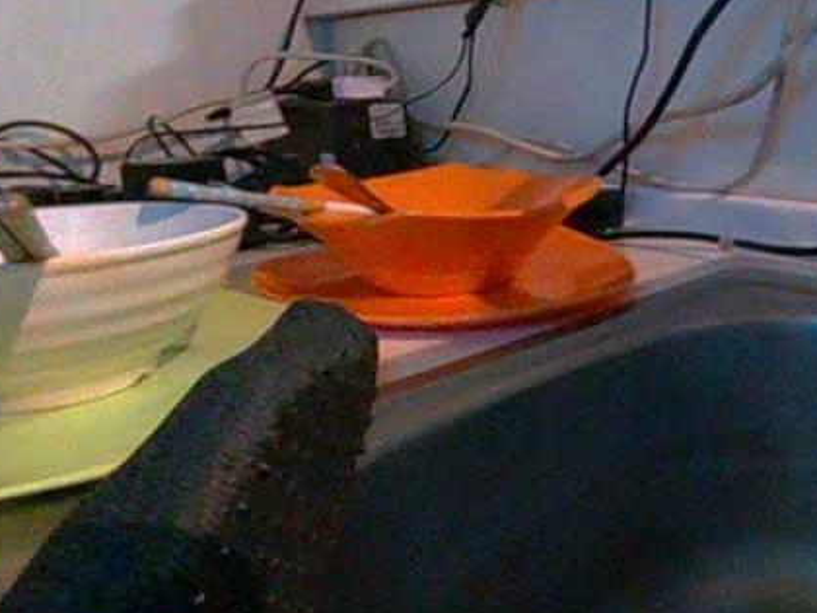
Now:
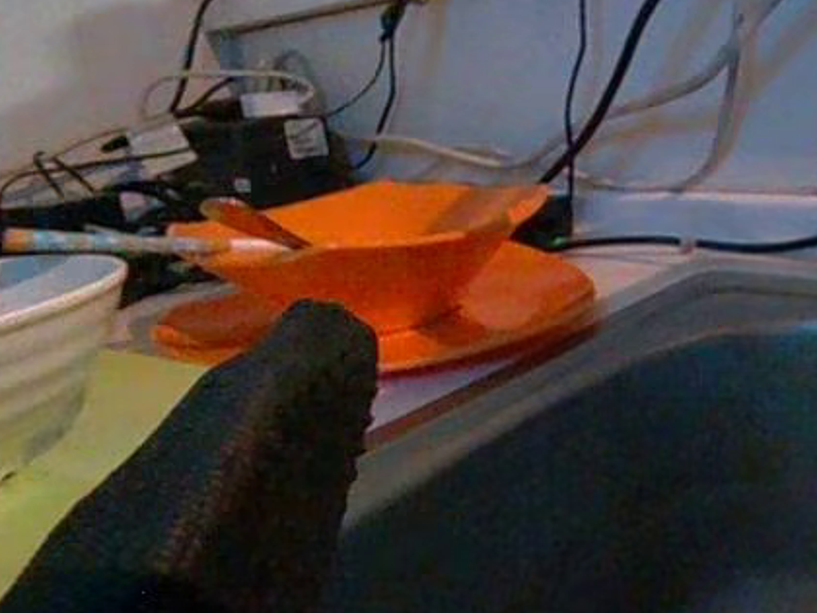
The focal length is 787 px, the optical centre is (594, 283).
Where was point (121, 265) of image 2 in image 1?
[242, 214]
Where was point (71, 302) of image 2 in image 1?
[205, 238]
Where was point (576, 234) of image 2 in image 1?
[626, 226]
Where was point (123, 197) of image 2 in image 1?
[226, 161]
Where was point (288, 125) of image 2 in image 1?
[372, 108]
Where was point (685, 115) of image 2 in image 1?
[733, 124]
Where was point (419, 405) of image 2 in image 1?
[465, 355]
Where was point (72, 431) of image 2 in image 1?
[191, 346]
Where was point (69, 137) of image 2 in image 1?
[178, 105]
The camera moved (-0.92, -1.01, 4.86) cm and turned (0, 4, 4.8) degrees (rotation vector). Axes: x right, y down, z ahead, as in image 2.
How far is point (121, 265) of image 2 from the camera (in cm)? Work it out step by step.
Match in image 1: (242, 214)
Lens distortion: small
With the camera's turn undone = (242, 214) rotated by (0, -4, -4.8) degrees = (169, 245)
Disparity in x = 169 - 121 = 48 px
Pixels from centre = 169 - 594 = -425 px
Depth = (focal length * move right - pixels from centre * move ahead) / disparity = (787 * (-0.92) - (-425) * 4.86) / 48 = (-724.04 - (-2065.5)) / 48 = 1341.46 / 48 = 27.9 cm
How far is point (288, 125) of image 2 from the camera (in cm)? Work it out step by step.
Match in image 1: (372, 108)
Lens distortion: small
With the camera's turn undone = (372, 108) rotated by (0, -4, -4.8) degrees = (297, 126)
Disparity in x = 297 - 288 = 9 px, too small to triangulate
Depth by eye ≈ 68.6 cm
